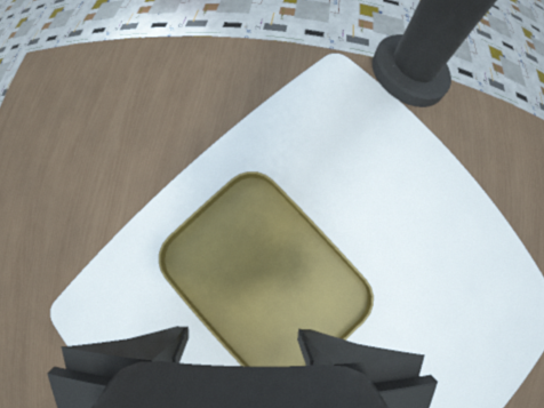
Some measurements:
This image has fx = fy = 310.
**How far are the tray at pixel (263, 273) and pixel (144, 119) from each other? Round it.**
approx. 0.20 m

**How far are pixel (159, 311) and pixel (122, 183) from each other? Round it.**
approx. 0.13 m

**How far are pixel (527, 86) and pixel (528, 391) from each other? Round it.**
approx. 1.54 m

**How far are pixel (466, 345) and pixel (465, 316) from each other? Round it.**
approx. 0.03 m

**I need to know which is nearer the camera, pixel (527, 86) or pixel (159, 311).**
pixel (159, 311)

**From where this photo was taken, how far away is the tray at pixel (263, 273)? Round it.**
approx. 0.25 m

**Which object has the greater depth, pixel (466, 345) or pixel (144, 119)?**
pixel (144, 119)

